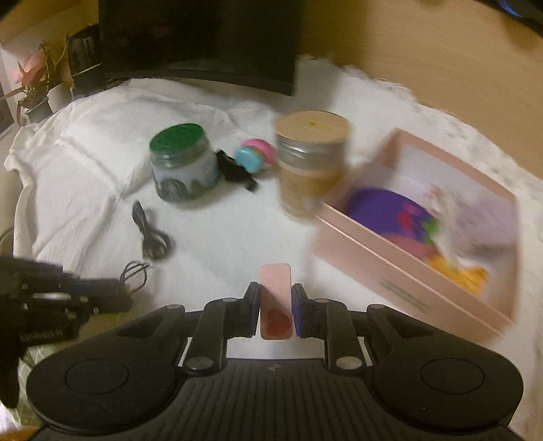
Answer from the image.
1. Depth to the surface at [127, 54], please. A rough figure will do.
The camera is 48 cm from the surface at [127, 54].
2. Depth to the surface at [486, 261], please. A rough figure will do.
The camera is 22 cm from the surface at [486, 261].
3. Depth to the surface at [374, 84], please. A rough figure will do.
The camera is 33 cm from the surface at [374, 84].
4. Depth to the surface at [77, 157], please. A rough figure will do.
The camera is 39 cm from the surface at [77, 157].
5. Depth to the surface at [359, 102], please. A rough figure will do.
The camera is 34 cm from the surface at [359, 102].
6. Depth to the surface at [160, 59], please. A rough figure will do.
The camera is 43 cm from the surface at [160, 59].
